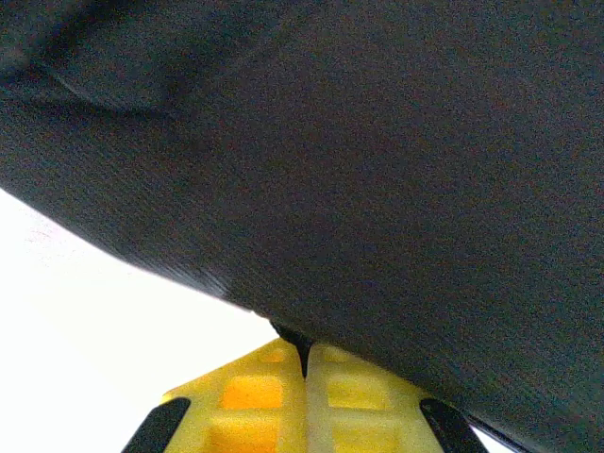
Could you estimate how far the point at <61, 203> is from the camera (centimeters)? 10.9 centimeters from the camera.
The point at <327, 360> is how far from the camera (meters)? Close to 0.079 meters.
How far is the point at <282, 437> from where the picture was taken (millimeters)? The point at <282, 437> sits about 55 millimeters away.
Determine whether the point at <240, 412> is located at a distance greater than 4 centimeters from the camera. Yes
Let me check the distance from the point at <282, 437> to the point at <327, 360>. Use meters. Around 0.026 meters.
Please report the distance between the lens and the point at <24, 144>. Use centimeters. It's roughly 10.9 centimeters from the lens.
